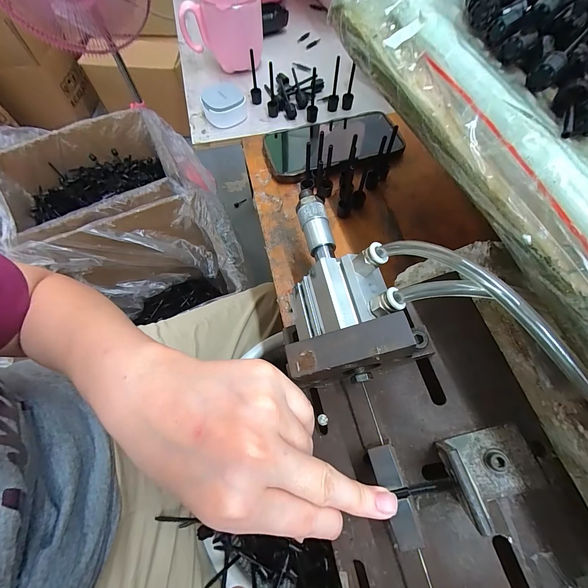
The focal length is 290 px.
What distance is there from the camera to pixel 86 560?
244 mm

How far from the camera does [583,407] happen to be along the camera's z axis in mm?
188

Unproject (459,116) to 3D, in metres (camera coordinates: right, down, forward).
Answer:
(0.097, -0.103, 0.169)

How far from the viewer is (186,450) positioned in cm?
12.5

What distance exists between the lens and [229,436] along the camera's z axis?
0.123 metres

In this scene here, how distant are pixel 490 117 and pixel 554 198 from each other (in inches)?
2.33

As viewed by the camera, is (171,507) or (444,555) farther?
(171,507)

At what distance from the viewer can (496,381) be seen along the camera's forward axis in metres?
0.193

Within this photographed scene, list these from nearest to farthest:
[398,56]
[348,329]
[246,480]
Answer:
1. [246,480]
2. [348,329]
3. [398,56]

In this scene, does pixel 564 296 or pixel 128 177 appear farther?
pixel 128 177

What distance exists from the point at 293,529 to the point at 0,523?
0.177m

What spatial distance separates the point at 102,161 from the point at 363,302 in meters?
1.032

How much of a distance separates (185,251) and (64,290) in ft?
1.754

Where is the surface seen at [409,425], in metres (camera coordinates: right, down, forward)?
(0.079, 0.090, 0.198)

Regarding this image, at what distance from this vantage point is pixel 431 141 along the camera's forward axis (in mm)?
182

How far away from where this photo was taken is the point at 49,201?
85.5 cm

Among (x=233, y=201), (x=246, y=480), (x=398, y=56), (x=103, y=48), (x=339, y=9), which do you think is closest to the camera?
(x=246, y=480)

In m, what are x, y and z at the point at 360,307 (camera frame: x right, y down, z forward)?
(0.041, 0.008, 0.182)

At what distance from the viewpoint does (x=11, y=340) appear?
228mm

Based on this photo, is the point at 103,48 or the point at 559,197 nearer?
the point at 559,197

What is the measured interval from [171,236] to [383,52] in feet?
2.142

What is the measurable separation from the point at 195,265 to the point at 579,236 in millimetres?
737

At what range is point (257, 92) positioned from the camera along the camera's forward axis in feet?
1.312
